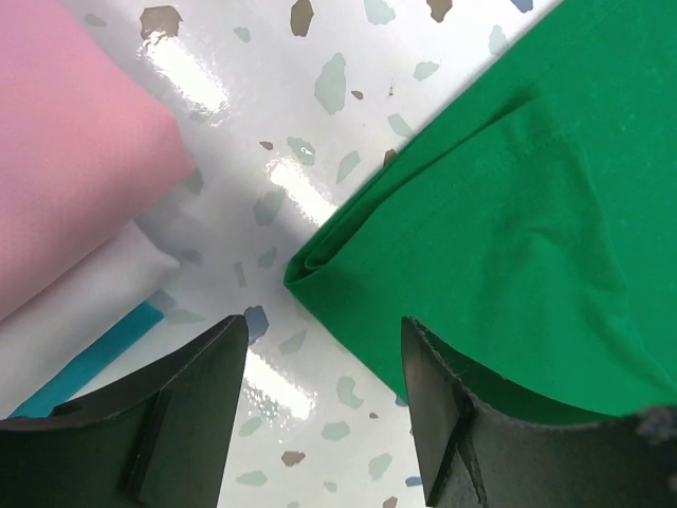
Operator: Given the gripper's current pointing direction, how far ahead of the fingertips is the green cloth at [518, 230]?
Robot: 5.9 cm or so.
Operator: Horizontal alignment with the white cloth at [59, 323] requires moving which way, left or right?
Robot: My answer: left.
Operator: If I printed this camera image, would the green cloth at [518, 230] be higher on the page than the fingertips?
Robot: Yes.
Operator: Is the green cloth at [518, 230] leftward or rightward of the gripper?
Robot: Confirmed: right.
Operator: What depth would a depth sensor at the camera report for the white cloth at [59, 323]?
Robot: It's roughly 11.3 cm from the lens.
